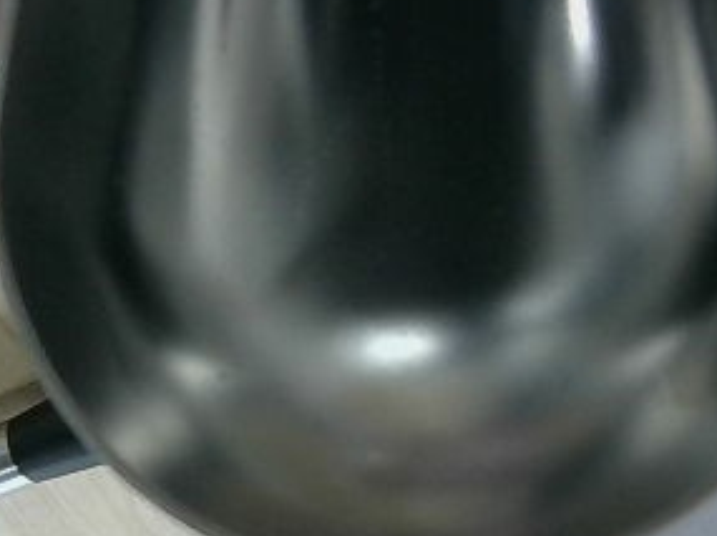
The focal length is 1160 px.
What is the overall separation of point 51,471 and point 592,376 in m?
0.313

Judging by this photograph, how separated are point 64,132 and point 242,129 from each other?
1.9 cm

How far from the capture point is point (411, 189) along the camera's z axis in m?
0.118

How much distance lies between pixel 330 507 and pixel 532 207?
0.036 meters

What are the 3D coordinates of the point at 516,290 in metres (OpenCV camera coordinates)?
(0.016, 0.002, 0.117)

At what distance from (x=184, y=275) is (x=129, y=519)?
1.114 feet

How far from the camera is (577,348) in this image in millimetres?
118

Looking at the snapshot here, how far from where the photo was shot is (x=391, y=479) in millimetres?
115

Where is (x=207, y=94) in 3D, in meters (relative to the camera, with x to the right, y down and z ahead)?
(-0.016, -0.018, 0.122)

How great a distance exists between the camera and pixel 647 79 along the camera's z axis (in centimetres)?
12.1

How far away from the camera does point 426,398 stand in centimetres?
11.7

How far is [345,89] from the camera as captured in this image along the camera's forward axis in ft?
0.395

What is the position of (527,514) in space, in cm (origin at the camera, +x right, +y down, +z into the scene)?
(1.7, 2.5, 11.5)

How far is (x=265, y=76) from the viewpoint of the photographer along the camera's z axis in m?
0.121

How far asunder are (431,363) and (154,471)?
3.0 cm

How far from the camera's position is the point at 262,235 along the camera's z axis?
0.119 metres

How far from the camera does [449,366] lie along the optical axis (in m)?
0.117

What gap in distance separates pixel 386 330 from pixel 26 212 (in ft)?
0.129
